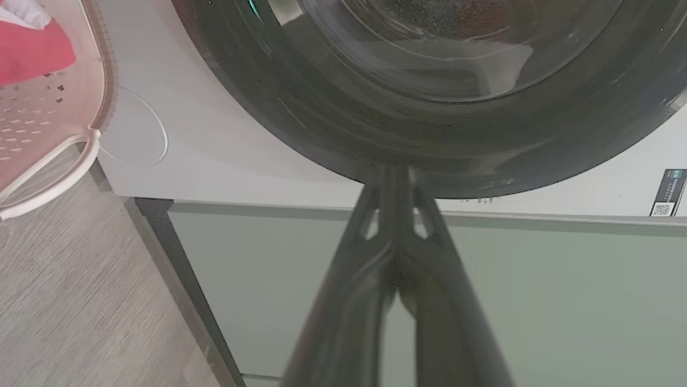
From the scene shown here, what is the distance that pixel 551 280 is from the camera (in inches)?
23.63

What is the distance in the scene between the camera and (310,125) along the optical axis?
47.1 cm

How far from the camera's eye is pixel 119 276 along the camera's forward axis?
749 mm

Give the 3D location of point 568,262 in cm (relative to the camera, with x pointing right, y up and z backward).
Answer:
(29.8, -9.2, -57.3)

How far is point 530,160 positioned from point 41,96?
0.492m

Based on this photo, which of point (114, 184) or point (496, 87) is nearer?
point (496, 87)

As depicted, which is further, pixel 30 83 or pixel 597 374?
pixel 597 374

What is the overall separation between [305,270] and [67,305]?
31.2 centimetres

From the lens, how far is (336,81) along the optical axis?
0.451 meters

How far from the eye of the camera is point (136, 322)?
792 mm

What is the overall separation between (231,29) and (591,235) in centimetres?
47.6

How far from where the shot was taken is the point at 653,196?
0.469 meters

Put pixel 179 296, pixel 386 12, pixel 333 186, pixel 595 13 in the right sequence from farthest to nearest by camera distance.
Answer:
pixel 179 296
pixel 333 186
pixel 386 12
pixel 595 13

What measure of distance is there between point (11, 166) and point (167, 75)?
0.570 ft

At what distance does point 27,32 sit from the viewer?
0.396m

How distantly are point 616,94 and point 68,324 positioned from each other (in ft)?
2.371

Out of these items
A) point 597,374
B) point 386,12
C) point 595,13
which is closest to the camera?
point 595,13

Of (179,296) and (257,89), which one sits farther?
(179,296)

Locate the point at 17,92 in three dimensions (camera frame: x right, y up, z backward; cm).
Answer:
(-32.0, 10.1, -47.8)

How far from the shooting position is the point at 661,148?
0.429 metres

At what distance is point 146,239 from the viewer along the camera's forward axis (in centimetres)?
80.5

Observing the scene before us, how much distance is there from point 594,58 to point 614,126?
68 mm

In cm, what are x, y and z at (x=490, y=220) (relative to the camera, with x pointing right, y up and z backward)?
(18.9, -3.5, -56.7)
